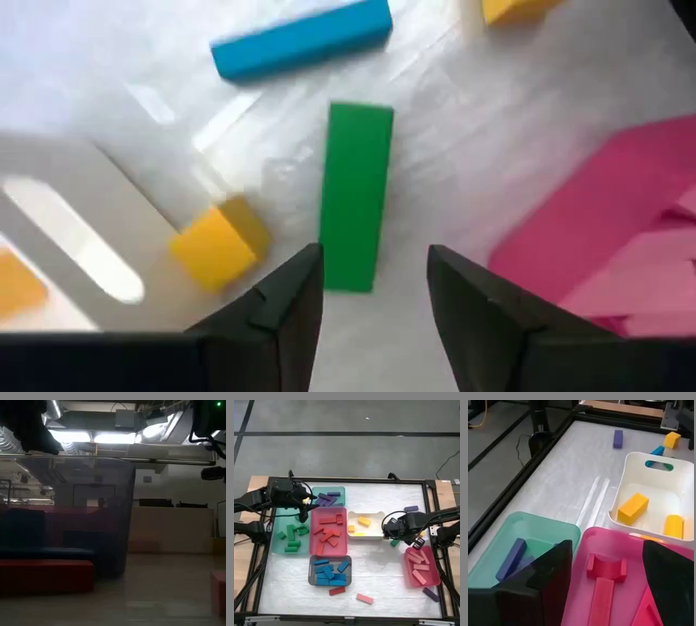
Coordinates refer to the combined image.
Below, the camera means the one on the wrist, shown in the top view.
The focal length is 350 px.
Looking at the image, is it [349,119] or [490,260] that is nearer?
[349,119]

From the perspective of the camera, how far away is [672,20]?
0.539 ft

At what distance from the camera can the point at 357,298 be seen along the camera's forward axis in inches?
7.66

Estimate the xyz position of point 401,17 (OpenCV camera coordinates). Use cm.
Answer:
(2.7, -8.4, 16.8)

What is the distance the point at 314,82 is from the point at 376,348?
0.149m

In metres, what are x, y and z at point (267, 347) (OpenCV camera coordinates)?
(-0.012, 0.023, 0.053)

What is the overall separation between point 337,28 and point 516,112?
0.096 m

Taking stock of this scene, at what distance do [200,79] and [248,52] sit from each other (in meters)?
0.043

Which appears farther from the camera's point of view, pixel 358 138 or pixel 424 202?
pixel 424 202

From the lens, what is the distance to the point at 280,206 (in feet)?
0.610

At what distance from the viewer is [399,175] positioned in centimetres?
18.2

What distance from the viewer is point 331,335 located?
19.9 centimetres

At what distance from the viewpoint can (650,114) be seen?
0.565 feet

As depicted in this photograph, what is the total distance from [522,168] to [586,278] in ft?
0.243

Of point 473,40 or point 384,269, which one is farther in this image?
point 384,269

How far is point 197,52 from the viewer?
0.173m

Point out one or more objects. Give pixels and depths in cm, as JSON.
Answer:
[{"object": "blue bar", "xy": [301, 40], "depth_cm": 14.5}, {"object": "green bar", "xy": [357, 196], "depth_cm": 16.3}, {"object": "yellow cube", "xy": [221, 245], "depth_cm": 15.3}]

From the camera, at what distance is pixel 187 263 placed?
0.156m
